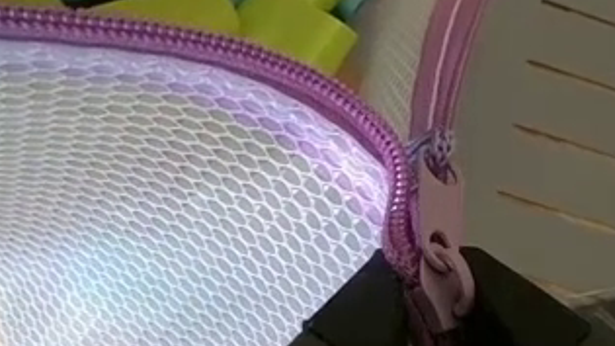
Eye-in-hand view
- Tell me how far into the scene point x=580, y=161 sits, measured from the camera. A rough figure will do. Tell me briefly.
- Looks like 29 centimeters.
- At what distance from the camera does point x=82, y=249 appear? A rough figure will do. Tell me briefly.
- Somewhere near 16 centimeters.
- Find the distance between point x=49, y=40 and the camera. A rough figure will do. Answer in a sentence.
- Point x=49, y=40 sits about 11 centimeters away.
- Am I right that point x=569, y=216 is closer to the camera than point x=190, y=200, or not? Answer yes or no.
- no
- If I'm looking through this camera, how far away is point x=57, y=266? A rough figure will do. Answer in a sentence.
- The camera is 16 centimeters from point x=57, y=266.
- So how far is point x=57, y=266 from point x=49, y=40? A rough figure will do. Answer in a sentence.
- That's roughly 7 centimeters.
- Depth reading at point x=325, y=284? A rough figure will do. Answer in a sentence.
- The depth is 13 centimeters.
